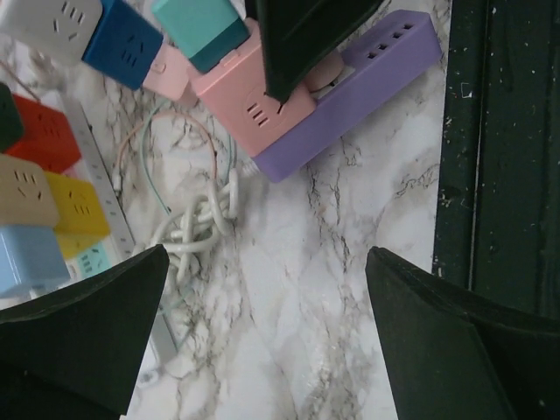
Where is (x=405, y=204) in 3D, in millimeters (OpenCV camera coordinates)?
(99, -8, 275)

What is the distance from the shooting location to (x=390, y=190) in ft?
0.915

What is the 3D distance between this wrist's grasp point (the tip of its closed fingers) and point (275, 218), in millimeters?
157

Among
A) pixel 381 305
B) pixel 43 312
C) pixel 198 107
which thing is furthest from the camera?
pixel 198 107

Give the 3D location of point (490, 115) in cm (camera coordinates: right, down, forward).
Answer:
(16.1, -7.7, 26.3)

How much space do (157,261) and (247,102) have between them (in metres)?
0.124

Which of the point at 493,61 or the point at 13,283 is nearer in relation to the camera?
the point at 13,283

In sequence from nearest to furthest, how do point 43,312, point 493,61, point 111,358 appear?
point 43,312, point 111,358, point 493,61

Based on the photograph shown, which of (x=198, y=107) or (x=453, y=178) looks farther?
(x=198, y=107)

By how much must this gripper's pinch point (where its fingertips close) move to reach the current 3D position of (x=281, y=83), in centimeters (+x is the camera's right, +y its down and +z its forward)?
(0.6, -9.7, 5.7)

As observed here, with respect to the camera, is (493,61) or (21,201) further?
(493,61)

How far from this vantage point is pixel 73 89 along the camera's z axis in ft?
1.263

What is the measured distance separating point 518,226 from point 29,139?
399 mm

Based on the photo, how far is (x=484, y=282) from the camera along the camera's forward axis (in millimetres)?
256

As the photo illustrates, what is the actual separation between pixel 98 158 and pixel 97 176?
26 millimetres

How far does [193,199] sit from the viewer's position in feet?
0.967

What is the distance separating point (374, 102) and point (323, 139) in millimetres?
44

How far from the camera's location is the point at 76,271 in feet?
1.072

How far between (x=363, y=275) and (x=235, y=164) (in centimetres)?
15.2

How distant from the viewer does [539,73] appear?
10.00 inches

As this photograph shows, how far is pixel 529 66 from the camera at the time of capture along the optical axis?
256mm

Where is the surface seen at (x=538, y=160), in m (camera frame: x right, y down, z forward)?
(0.190, -0.040, 0.251)

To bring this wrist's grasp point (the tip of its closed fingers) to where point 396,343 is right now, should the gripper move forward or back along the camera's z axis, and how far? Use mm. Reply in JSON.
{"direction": "back", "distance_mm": 37}

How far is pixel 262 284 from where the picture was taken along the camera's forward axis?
305mm

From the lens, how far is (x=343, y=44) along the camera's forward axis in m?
0.290

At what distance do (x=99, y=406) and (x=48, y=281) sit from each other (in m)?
0.167

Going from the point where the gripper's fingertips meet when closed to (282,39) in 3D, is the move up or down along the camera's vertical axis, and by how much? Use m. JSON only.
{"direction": "up", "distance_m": 0.113}
